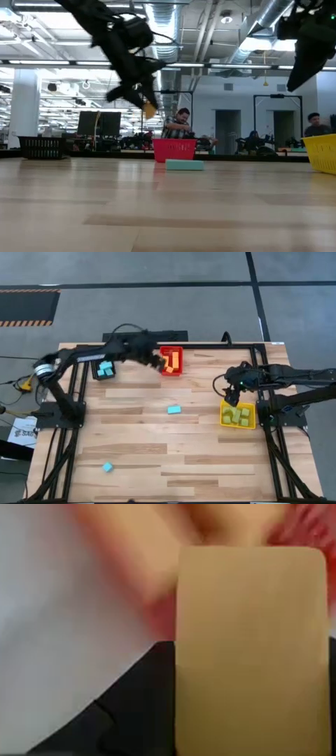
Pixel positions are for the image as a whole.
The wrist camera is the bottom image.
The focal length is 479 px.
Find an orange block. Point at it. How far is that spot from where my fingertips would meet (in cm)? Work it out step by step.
Where the fingertips would meet: at (238, 665), depth ≈ 11.0 cm
Orange block: at (252, 653), depth ≈ 9.2 cm
Ahead = object depth - fingertip depth = 9.2 - 11.0 = -1.8 cm
Right of the fingertips ≈ 0.1 cm
Down from the fingertips ≈ -0.5 cm
Total distance = √(ahead² + right² + down²) = √((-1.8)² + 0.1² + (-0.5)²) = 1.9 cm
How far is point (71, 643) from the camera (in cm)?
22.2
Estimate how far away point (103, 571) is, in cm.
23.3
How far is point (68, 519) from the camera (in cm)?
23.3
